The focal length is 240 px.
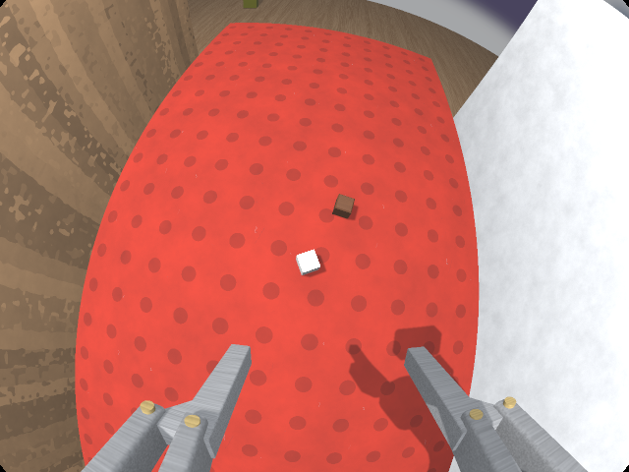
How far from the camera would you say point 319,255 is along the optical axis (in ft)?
1.075

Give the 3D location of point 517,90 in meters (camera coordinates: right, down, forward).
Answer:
(0.577, -0.412, 0.425)

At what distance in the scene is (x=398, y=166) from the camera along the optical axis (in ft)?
1.289

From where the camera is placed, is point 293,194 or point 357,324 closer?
point 357,324

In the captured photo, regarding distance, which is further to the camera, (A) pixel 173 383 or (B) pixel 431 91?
(B) pixel 431 91

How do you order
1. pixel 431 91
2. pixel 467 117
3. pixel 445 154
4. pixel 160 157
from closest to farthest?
1. pixel 160 157
2. pixel 445 154
3. pixel 431 91
4. pixel 467 117

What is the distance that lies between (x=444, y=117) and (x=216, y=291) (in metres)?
0.584

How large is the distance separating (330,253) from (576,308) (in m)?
0.495

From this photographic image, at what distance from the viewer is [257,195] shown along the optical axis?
34.5 cm

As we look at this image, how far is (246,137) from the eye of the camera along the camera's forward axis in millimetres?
376

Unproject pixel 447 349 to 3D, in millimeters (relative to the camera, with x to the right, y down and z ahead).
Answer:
(204, 174, 303)

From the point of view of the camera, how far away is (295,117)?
0.402m

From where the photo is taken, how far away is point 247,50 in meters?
0.468

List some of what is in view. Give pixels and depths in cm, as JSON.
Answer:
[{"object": "block", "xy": [343, 206], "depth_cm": 32.8}, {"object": "cube", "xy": [308, 262], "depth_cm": 29.9}]

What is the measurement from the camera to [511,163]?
485 millimetres

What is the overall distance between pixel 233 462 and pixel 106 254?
0.367 metres

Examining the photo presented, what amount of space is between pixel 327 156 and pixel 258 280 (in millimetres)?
223

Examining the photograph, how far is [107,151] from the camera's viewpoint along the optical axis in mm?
403
